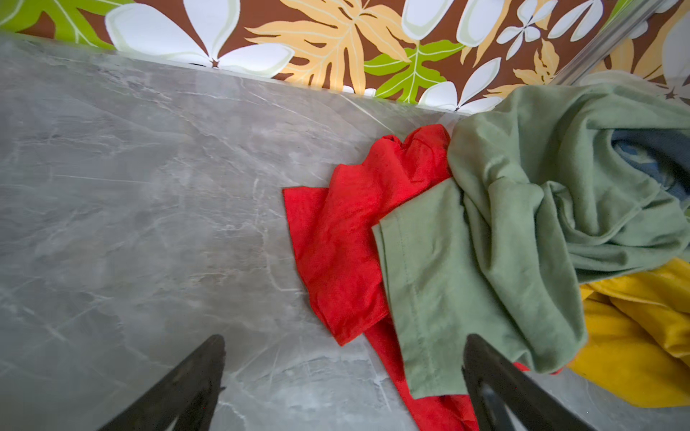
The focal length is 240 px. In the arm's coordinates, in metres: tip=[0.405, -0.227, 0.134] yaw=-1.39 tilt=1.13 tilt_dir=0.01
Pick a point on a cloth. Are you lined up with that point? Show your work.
Cloth: pixel (557, 219)
Going straight down, the gripper lands at: (289, 379)
Offset right in the image ~ 0.183 m
Offset up in the image ~ 0.095 m
Image right, in the arm's axes = (cos(yaw), sin(yaw)) = (cos(-1.39), sin(-1.39)) = (0.180, -0.984)
Image up, in the arm's axes = (-sin(yaw), cos(yaw)) = (0.984, 0.180)
Move = offset right * image right + offset up * image up = 0.183 * (0.180, -0.984) + 0.095 * (0.984, 0.180) = (0.126, -0.163) m
Goal = tip + move = (0.405, -0.227) + (0.126, -0.163) = (0.531, -0.390) m
Distance to move = sqrt(0.126**2 + (-0.163)**2) = 0.206 m
Lined up (within 0.02 m)? 0.206 >= 0.02, so no
